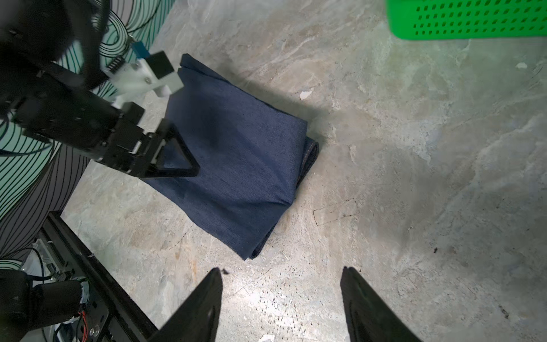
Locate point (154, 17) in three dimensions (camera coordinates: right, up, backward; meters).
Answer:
(-0.405, 0.457, -0.618)

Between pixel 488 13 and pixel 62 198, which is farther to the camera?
pixel 62 198

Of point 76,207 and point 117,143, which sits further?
point 76,207

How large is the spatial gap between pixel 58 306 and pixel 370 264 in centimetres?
49.2

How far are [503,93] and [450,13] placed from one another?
101mm

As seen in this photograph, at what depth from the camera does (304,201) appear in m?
0.259

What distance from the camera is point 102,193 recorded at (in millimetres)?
453

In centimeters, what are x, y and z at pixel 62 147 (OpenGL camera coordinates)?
(-58.7, 5.3, -51.6)

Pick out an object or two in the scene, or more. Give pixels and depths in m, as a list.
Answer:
- green basket (461, 20): 0.211 m

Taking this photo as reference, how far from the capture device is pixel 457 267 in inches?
7.20

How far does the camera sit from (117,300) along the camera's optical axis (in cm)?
33.5

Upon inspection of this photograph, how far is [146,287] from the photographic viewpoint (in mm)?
321

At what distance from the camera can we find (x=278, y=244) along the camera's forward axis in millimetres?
256

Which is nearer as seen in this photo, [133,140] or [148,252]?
[133,140]

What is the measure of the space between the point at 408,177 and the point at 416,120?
69 millimetres

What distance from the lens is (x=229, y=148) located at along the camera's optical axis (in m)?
0.300

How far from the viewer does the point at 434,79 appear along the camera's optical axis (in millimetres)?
240
